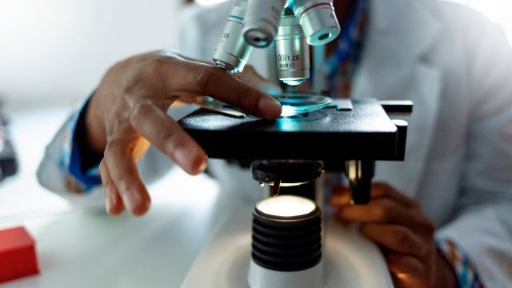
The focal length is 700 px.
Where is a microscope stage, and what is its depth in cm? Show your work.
Pixel: (299, 134)
Edge pixels: (190, 134), (403, 139)
Span in the image = sqrt((403 - 190)^2 + (139 - 134)^2) = 213 px
Physical span ≈ 12.6 cm
Distance = focal length * physical span / span in the image = 700 * 12.6 / 213 = 41.4 cm
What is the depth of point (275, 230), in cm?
44.9
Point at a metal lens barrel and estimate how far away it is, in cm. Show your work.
Pixel: (292, 52)
Edge pixels: (288, 16), (294, 85)
Span in the image = sqrt((294 - 288)^2 + (85 - 16)^2) = 69 px
Physical span ≈ 4.2 cm
Distance = focal length * physical span / span in the image = 700 * 4.2 / 69 = 42.6 cm
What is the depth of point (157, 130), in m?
0.425
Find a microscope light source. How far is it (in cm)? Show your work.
Pixel: (286, 206)
Edge pixels: (256, 206), (315, 206)
Span in the image = 315 - 256 = 59 px
Physical span ≈ 4.1 cm
Distance = focal length * physical span / span in the image = 700 * 4.1 / 59 = 48.6 cm
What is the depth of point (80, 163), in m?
0.630
